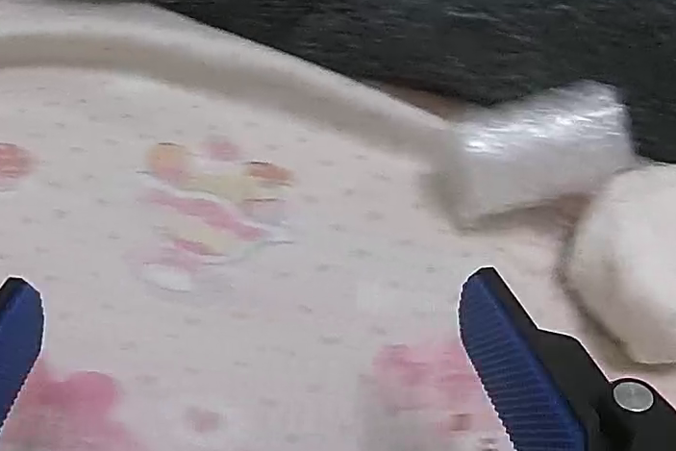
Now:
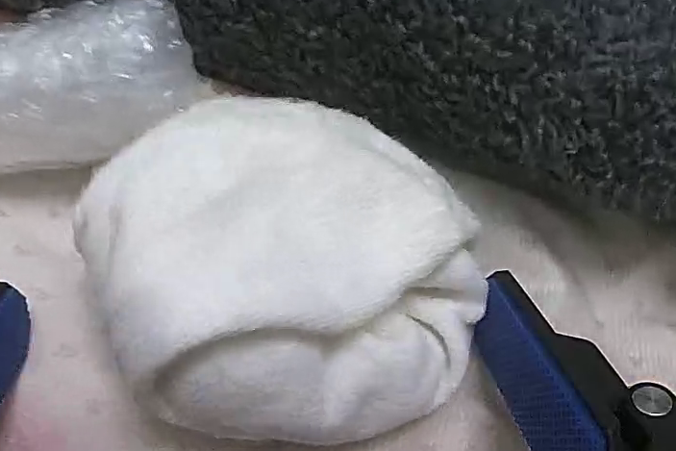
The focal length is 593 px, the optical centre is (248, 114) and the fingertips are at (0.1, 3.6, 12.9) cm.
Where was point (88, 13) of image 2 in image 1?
[574, 102]
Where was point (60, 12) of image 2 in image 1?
[542, 100]
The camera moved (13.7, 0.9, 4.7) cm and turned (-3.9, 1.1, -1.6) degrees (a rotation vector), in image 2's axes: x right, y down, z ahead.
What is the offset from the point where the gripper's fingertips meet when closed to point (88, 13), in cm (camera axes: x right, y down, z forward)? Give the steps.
In image 1: (574, 102)
Lens distortion: too large to triangulate
Estimated depth ~ 12.5 cm
Right of the camera = (x - centre x) * depth / focal length = (88 - 248) * 12.5 / 593 = -3.4 cm
Down from the camera = (y - centre y) * depth / focal length = (13 - 114) * 12.5 / 593 = -2.1 cm
From the fingertips = (right, down, depth) - fingertips = (-3.4, -2.1, 12.5) - (0.1, 3.6, 12.9) = (-3.5, -5.7, -0.4) cm
Would the fingertips close on that exact spot? no
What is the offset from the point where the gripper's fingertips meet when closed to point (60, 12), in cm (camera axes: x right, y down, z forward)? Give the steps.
In image 1: (542, 100)
Lens distortion: too large to triangulate
Estimated depth ~ 12.9 cm
Right of the camera ~ -4.3 cm
Down from the camera ~ -2.3 cm
From the fingertips = (right, down, depth) - fingertips = (-4.3, -2.3, 12.9) - (0.1, 3.6, 12.9) = (-4.4, -5.9, 0.0) cm
Would the fingertips close on that exact spot? no
